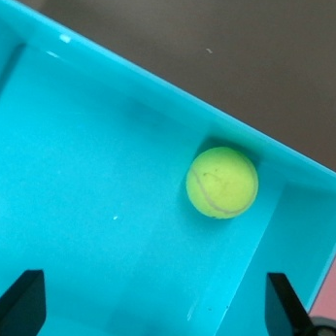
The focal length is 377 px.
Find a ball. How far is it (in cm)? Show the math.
Position in the image: (221, 181)
Edges: (185, 182), (258, 182)
Size in pixels = 258 − 185 = 73 px
True size ≈ 6.4 cm
Distance = focal length × true size ÷ size in pixels = 377 × 6.4 ÷ 73 = 33.1 cm
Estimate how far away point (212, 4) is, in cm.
37.3
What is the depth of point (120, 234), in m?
0.365
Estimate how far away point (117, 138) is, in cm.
35.8
